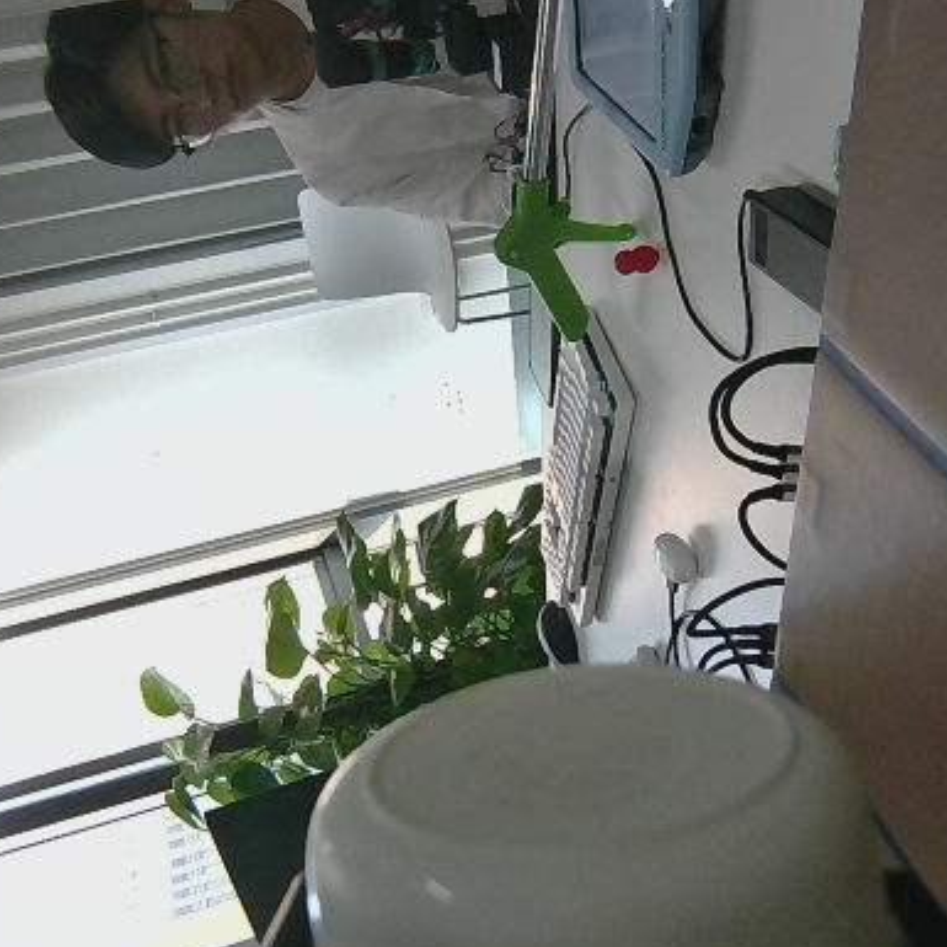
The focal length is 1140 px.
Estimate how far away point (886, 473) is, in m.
0.53
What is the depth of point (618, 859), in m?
0.10
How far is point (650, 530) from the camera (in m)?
1.11
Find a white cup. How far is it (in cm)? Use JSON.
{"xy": [601, 901], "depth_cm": 9.7}
